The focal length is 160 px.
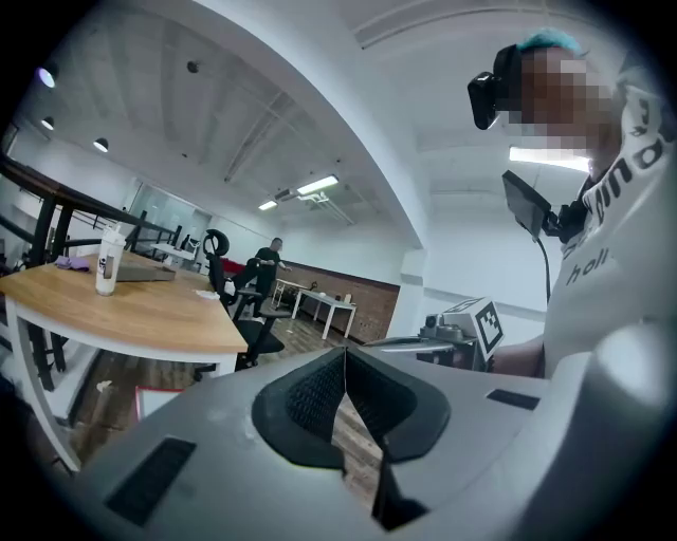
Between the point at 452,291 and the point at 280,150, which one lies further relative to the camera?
the point at 280,150

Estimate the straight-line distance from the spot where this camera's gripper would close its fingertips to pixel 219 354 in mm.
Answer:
511

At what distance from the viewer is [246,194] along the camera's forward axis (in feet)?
17.204

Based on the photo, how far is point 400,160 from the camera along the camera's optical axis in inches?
64.22

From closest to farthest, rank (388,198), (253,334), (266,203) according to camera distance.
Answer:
(253,334)
(388,198)
(266,203)

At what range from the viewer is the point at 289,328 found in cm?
289.7

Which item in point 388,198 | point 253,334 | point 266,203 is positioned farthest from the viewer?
point 266,203

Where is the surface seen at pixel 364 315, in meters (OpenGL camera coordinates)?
(0.466, -0.977, -3.338)

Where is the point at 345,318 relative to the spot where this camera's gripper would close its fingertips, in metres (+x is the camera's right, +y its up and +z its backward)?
(0.054, -1.059, -3.445)

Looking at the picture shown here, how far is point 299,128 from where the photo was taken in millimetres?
2258

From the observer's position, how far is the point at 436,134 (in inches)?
66.02

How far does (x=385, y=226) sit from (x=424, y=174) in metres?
1.490

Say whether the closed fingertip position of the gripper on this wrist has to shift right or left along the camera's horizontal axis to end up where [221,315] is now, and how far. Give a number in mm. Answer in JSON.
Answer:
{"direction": "left", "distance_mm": 527}

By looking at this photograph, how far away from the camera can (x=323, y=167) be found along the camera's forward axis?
3.171 meters

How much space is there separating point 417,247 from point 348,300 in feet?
6.125

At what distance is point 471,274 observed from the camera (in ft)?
7.280

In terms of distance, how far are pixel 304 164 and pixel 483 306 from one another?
4.080 m

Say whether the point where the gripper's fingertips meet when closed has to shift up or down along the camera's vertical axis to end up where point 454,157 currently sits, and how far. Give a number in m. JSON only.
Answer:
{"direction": "up", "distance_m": 1.743}

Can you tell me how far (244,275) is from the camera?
2.132 m

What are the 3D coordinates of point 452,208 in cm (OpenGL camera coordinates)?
(213.0, 119.6, -265.2)

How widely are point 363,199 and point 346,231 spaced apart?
1.131m

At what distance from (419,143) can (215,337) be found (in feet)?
9.739

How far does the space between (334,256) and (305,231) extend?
1.792 meters

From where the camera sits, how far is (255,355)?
95.3cm

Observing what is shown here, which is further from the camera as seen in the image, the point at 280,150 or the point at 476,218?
the point at 280,150

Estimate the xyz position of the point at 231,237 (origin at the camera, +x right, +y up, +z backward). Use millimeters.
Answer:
(-4109, 1211, -5152)

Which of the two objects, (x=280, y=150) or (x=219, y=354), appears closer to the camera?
(x=219, y=354)
